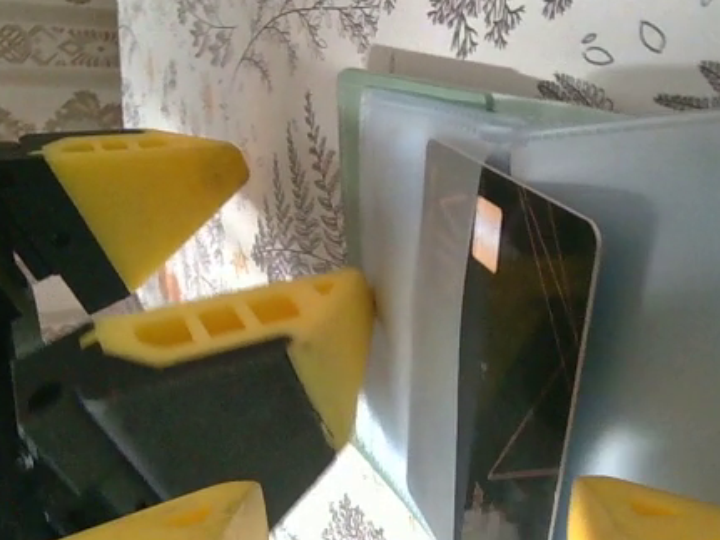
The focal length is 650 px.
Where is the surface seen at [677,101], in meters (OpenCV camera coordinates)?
(0.044, -0.023, 0.087)

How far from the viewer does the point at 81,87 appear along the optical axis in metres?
0.593

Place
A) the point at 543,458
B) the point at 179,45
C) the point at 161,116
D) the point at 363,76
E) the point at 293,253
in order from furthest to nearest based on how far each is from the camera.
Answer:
1. the point at 161,116
2. the point at 179,45
3. the point at 293,253
4. the point at 363,76
5. the point at 543,458

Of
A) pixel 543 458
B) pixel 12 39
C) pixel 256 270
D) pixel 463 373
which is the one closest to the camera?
pixel 543 458

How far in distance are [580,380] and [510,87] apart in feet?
0.177

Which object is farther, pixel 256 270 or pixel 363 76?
pixel 256 270

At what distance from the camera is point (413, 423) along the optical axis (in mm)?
152

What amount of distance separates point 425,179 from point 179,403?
65 mm

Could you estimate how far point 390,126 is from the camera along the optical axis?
0.152m

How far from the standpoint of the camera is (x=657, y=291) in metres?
0.088

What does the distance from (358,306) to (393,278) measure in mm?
11

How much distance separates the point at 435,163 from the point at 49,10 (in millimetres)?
543

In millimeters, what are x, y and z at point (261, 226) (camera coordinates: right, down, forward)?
(-38, -17, 256)

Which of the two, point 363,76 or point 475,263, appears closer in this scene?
point 475,263

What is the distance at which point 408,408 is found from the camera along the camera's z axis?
0.509 ft

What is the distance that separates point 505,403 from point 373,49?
0.094 meters

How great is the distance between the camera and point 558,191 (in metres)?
0.102

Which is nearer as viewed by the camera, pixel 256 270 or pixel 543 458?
pixel 543 458

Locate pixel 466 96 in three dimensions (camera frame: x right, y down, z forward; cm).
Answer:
(2.2, -3.5, 13.0)

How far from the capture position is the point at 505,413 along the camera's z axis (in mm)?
116

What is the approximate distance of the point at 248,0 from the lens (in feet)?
0.790

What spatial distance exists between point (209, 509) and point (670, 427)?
0.063 metres

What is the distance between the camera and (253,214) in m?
0.263
